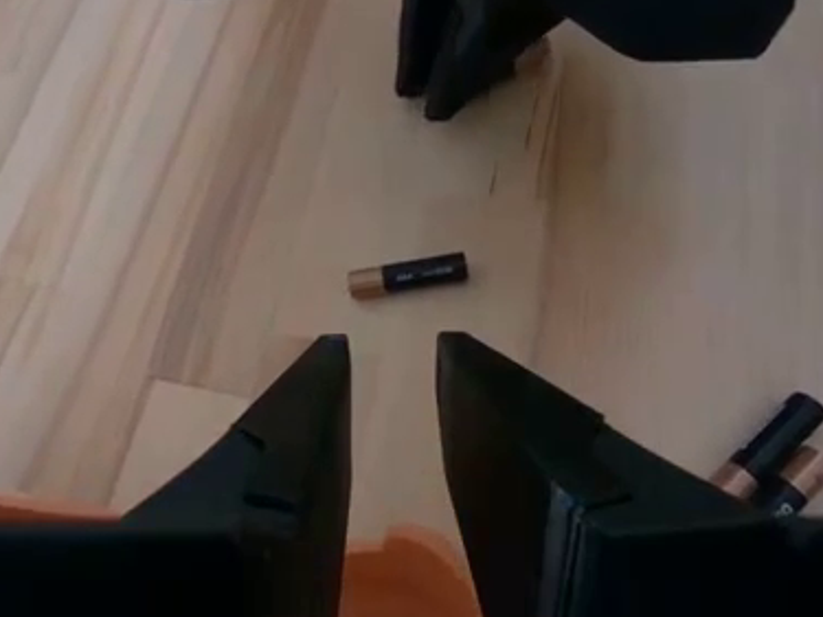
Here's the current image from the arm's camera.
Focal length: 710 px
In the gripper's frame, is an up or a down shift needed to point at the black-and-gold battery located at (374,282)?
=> down
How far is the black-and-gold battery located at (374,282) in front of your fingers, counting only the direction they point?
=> 14.1 cm
